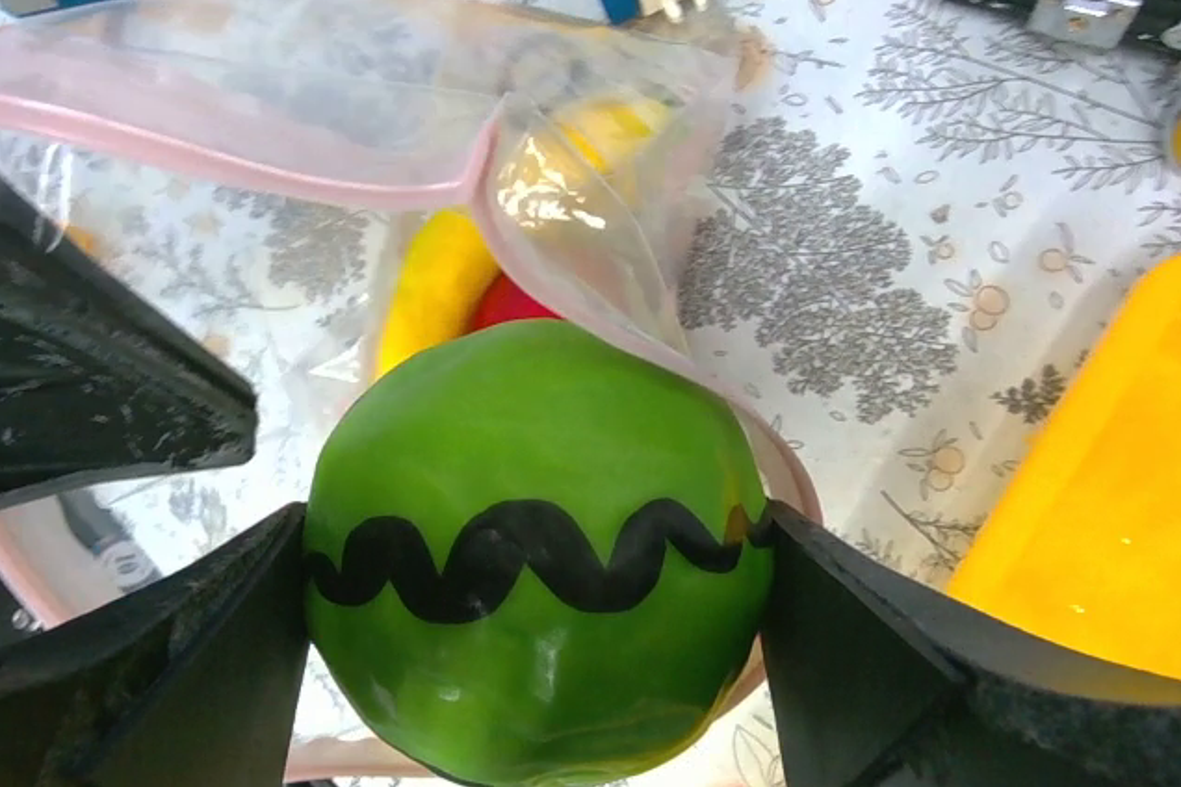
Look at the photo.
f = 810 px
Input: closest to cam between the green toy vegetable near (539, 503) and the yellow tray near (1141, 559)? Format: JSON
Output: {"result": "green toy vegetable"}
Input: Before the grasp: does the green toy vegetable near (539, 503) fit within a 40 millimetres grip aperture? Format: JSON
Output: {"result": false}
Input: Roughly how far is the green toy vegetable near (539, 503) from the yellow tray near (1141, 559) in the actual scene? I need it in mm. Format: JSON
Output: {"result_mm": 257}
